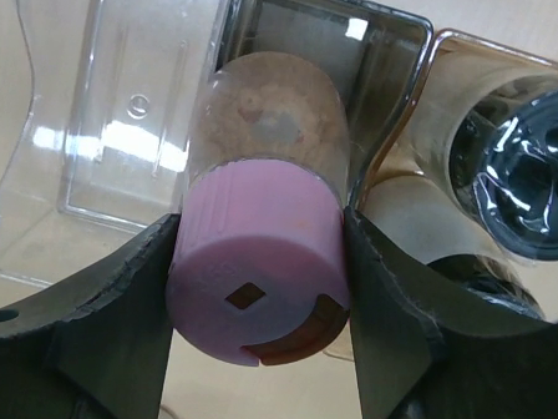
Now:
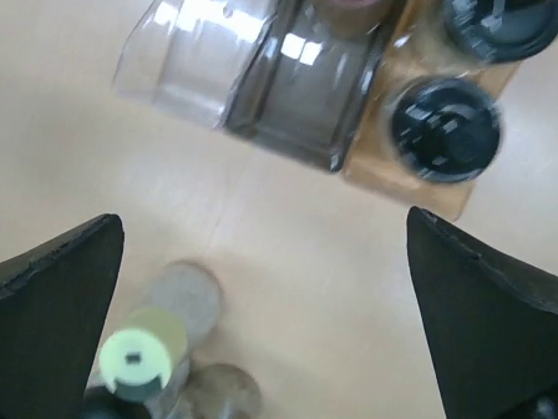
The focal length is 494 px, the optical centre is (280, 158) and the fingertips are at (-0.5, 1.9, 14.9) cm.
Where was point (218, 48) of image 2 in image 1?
[134, 155]
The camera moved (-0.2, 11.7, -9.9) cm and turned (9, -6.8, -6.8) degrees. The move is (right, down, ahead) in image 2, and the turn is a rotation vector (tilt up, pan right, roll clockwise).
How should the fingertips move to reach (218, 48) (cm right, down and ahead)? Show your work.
In image 1: (134, 155)
Lens distortion: small
Corrected for the turn = (134, 155) rotated by (-9, 6.8, 6.8) degrees = (192, 218)
Disparity in y = 218 − 48 = 170 px
Pixels from centre = 218 − 158 = 60 px
Depth = (focal length × move down − pixels from centre × move ahead) / disparity = (494 × 11.7 − 60 × (-9.9)) / 170 = (5779.8 − (-594)) / 170 = 6373.8 / 170 = 37.5 cm
Right of the camera = (x − centre x) × depth / focal length = (218 − 280) × 37.5 / 494 = -4.7 cm
Down from the camera = (y − centre y) × depth / focal length = (48 − 158) × 37.5 / 494 = -8.4 cm
Offset = (right, down, depth) − fingertips = (-4.7, -8.4, 37.5) − (-0.5, 1.9, 14.9) = (-4.2, -10.3, 22.6) cm
Would the fingertips close on that exact spot? no
